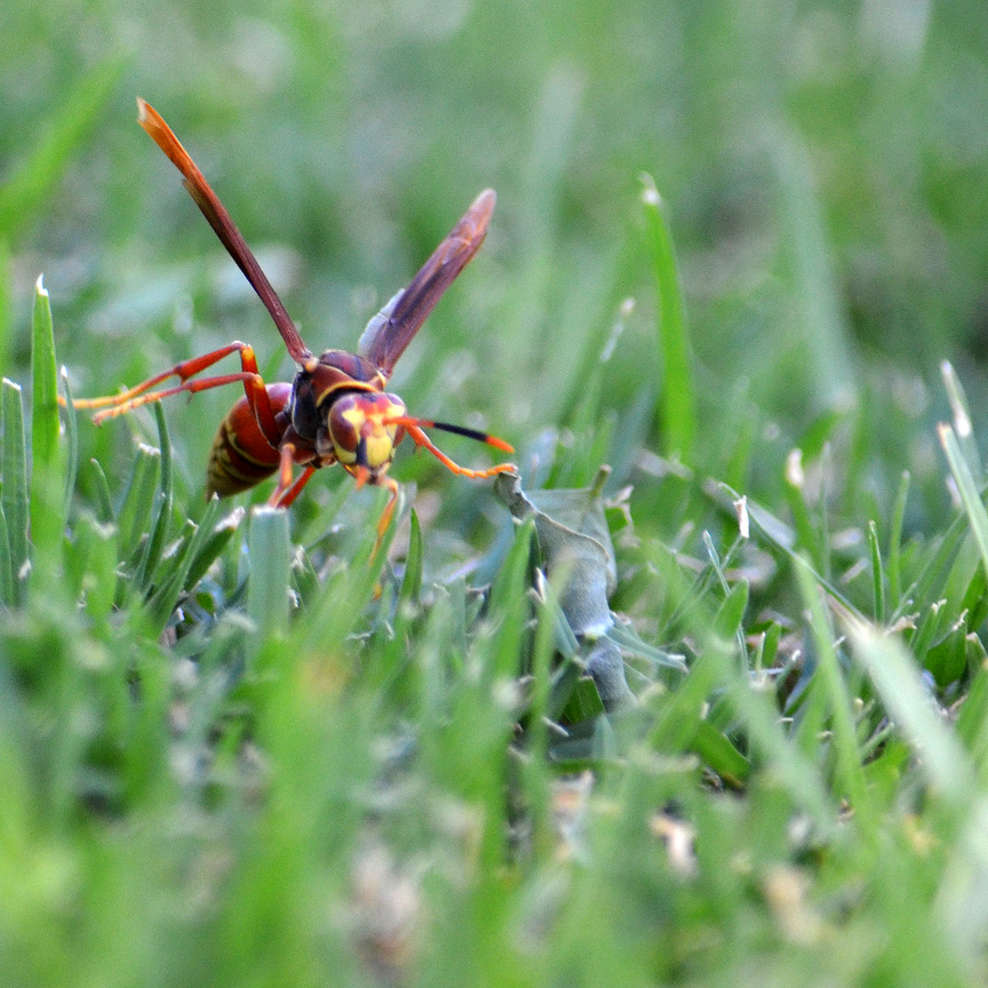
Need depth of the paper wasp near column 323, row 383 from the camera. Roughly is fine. 0.11 meters.
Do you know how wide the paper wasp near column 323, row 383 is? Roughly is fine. 0.03 meters.
